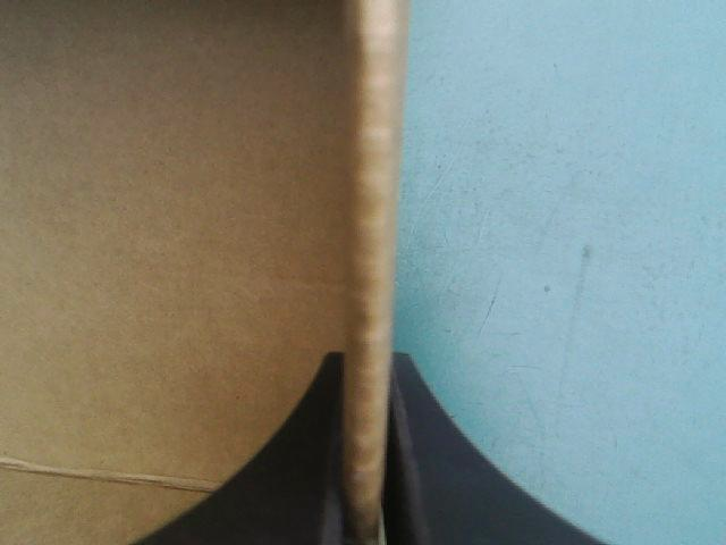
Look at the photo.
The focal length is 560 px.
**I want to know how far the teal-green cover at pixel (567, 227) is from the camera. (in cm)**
39.4 centimeters.

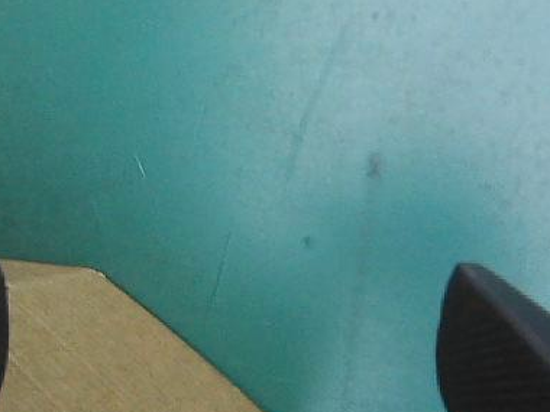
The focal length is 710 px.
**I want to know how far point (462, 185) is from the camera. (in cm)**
26.5 centimeters.

